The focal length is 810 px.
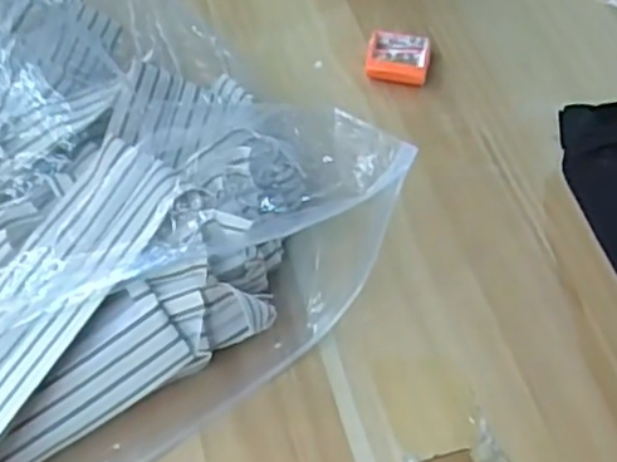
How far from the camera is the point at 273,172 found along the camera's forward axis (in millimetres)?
367

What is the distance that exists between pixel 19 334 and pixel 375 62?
0.236 m

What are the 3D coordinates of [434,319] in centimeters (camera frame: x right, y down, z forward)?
(5.7, 4.0, 36.9)

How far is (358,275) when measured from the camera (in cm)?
35.2

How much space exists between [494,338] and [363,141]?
0.106 meters

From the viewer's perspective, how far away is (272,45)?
1.520 feet

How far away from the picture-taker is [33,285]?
1.086 feet

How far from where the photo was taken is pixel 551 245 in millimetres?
390

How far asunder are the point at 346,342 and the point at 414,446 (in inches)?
2.16

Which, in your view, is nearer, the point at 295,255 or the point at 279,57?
the point at 295,255

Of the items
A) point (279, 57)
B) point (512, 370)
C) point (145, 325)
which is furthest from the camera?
point (279, 57)

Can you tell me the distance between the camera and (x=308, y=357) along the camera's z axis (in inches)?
14.10

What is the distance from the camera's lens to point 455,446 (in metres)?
0.337

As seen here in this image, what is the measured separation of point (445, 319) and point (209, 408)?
0.371 feet

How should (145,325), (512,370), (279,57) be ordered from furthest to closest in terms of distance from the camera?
(279,57) > (512,370) > (145,325)

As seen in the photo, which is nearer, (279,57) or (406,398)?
(406,398)

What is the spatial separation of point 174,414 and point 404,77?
0.219 metres

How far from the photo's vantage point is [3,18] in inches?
15.74

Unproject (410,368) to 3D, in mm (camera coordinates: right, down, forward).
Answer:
(45, 60, 355)

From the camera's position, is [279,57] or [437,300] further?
[279,57]

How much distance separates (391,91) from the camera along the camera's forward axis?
44.8cm

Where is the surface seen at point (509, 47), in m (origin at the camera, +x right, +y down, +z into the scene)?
(0.116, -0.106, 0.468)

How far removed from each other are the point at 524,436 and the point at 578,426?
0.079 feet
